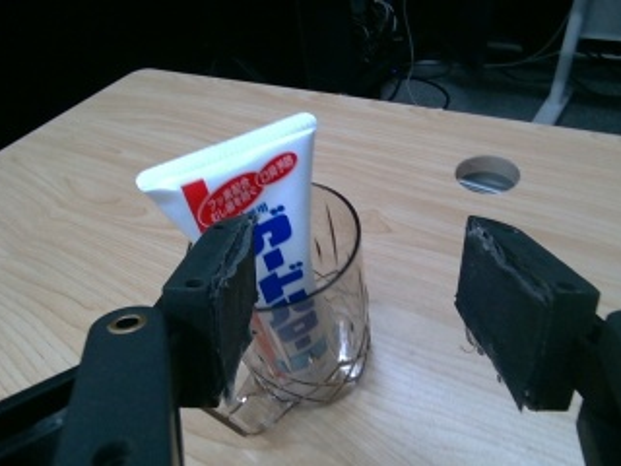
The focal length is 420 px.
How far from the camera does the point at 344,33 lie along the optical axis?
150.6 cm

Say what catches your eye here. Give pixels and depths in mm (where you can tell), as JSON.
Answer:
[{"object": "glass", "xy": [321, 329]}, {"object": "toothpaste tube", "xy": [272, 233], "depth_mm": 149}]

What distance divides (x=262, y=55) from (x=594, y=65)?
4.218ft

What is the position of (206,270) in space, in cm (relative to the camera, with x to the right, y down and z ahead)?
(-1.9, 0.7, 8.0)

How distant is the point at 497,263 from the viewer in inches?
3.38

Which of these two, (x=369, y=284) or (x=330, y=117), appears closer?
(x=369, y=284)

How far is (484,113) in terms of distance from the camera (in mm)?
1488

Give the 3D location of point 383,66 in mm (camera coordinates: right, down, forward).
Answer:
(292, -664, 1676)

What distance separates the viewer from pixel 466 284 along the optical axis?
0.100m

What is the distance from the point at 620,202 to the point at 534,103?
138.7 centimetres

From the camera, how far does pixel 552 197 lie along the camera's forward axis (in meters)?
0.306

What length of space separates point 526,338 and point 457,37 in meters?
1.726

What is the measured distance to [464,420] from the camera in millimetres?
209

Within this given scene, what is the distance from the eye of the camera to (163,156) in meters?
0.447

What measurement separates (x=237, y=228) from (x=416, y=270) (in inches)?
8.01

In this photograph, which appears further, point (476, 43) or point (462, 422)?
point (476, 43)

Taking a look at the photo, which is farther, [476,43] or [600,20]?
[476,43]

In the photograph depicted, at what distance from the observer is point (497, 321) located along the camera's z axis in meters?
0.087
